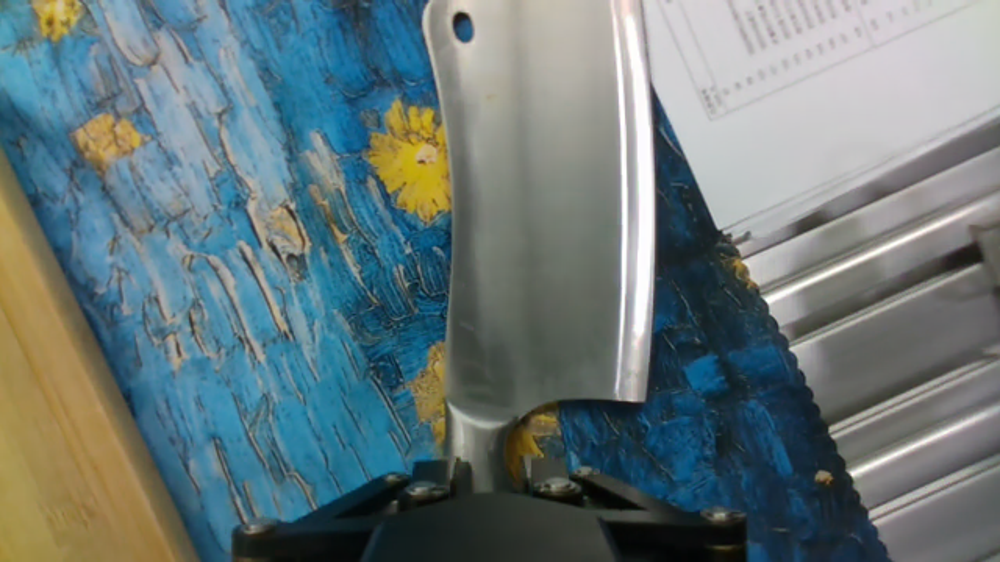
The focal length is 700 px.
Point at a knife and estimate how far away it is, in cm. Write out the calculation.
Position in the image: (536, 60)
Endpoints: (452, 246), (654, 235)
Apparent size = sqrt((654 - 452)^2 + (246 - 235)^2) = 202 px
True size ≈ 8.0 cm
Distance from the camera = focal length * true size / apparent size = 700 * 8.0 / 202 = 27.7 cm
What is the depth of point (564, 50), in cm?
27.7
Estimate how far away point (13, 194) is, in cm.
26.9
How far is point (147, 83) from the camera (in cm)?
27.7
